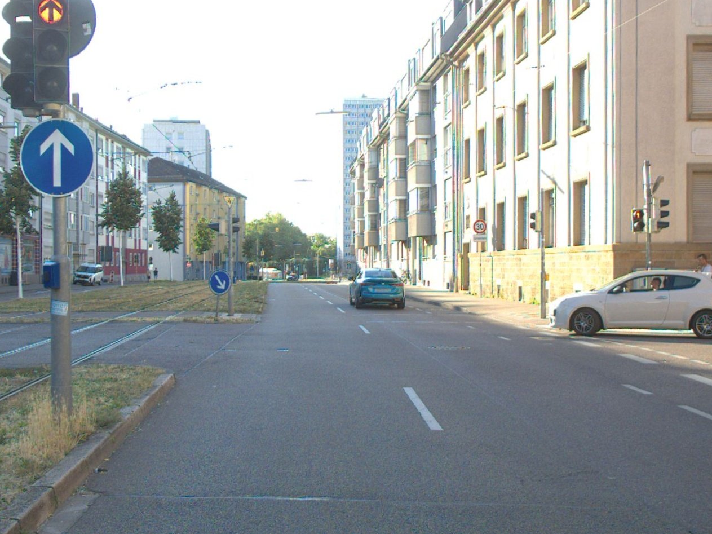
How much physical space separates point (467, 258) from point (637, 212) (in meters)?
21.8

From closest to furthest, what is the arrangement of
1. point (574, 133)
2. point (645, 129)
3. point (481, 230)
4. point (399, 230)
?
point (645, 129), point (574, 133), point (481, 230), point (399, 230)

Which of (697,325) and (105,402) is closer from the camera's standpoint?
(105,402)

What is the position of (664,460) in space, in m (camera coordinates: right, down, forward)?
(2.50, 1.50, 7.54)

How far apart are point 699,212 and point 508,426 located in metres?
19.2

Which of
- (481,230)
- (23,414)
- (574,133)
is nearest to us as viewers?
(23,414)

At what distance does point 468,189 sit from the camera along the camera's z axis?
44.7 metres

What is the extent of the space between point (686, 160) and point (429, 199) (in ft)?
94.3

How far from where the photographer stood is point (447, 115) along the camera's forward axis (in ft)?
160

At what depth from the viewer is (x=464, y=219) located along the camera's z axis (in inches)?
1794

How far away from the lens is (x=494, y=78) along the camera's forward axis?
39.0 meters

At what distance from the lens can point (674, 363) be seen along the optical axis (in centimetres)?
1467

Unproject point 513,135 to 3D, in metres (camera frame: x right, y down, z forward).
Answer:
(6.13, -4.91, 35.99)

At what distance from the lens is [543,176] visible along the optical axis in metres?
32.3

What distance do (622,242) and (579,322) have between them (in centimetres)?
544

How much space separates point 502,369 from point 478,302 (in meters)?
20.9

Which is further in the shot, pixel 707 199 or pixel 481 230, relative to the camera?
pixel 481 230

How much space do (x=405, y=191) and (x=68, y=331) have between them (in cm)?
4508

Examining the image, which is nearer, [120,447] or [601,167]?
[120,447]

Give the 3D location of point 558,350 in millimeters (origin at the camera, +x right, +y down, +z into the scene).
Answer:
(3675, 1446, 16837)

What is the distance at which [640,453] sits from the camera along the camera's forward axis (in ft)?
25.4

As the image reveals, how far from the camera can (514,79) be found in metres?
35.9

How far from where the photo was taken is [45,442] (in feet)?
21.9
